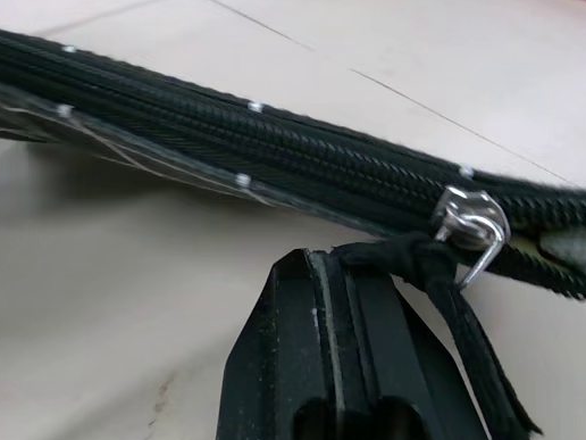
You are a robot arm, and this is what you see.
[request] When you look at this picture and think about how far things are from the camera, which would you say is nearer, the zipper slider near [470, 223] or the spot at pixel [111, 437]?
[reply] zipper slider near [470, 223]
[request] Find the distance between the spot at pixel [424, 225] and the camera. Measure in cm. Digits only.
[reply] 8.4
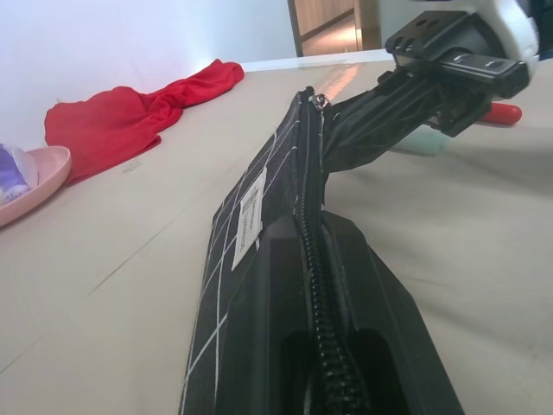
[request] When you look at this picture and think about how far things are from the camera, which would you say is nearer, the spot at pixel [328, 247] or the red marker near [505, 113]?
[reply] spot at pixel [328, 247]
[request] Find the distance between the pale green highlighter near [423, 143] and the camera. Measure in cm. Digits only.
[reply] 28.9
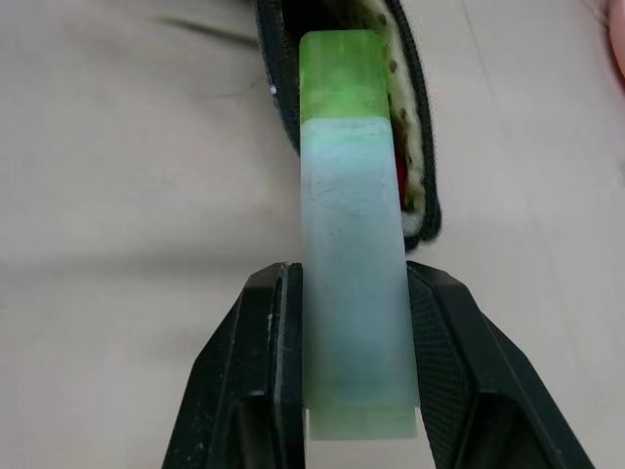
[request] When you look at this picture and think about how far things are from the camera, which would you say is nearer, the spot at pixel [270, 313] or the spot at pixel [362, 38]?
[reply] spot at pixel [270, 313]
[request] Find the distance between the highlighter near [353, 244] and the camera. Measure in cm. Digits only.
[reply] 8.9
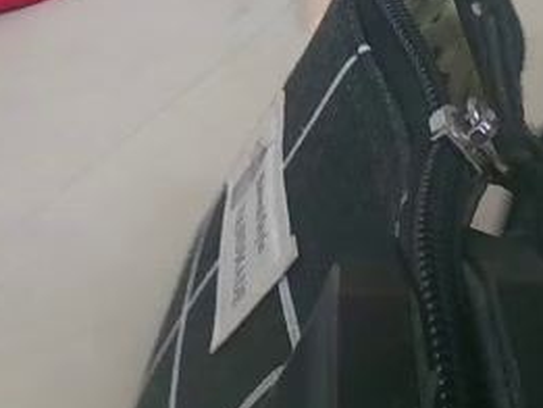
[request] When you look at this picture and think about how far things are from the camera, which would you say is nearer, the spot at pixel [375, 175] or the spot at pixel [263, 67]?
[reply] spot at pixel [375, 175]
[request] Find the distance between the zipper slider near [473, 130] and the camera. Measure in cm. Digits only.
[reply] 10.1
